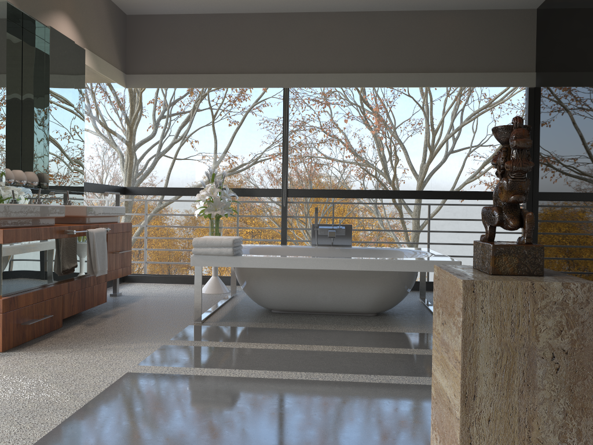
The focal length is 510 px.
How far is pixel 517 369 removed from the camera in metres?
1.10

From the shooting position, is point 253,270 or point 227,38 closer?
point 253,270

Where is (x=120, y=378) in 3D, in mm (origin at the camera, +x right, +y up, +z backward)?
(-870, -795, -2532)

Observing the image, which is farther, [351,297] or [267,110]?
[267,110]

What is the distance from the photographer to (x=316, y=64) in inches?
219

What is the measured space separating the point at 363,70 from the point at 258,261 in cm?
280

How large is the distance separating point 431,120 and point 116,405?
648 inches

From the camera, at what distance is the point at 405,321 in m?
3.96

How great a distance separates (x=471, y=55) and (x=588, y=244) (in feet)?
7.74

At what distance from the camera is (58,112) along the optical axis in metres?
4.32

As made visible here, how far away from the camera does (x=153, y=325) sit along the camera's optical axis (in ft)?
12.1

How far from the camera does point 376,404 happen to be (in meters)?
2.24

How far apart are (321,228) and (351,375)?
8.14 ft

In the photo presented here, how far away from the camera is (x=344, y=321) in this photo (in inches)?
154

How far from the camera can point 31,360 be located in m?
2.82

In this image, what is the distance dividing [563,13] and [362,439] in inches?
178

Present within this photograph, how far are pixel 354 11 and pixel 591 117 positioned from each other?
264cm

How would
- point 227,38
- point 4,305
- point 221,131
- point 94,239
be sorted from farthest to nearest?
1. point 221,131
2. point 227,38
3. point 94,239
4. point 4,305

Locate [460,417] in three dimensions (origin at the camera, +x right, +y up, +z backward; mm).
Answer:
(354, -432, -1108)

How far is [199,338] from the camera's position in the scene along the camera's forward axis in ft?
11.0

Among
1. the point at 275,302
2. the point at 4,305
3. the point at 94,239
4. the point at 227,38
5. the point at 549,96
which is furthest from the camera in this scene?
the point at 227,38

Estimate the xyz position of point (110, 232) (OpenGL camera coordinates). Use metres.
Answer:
(-1.57, -0.13, -4.34)

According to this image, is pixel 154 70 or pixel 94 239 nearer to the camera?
pixel 94 239
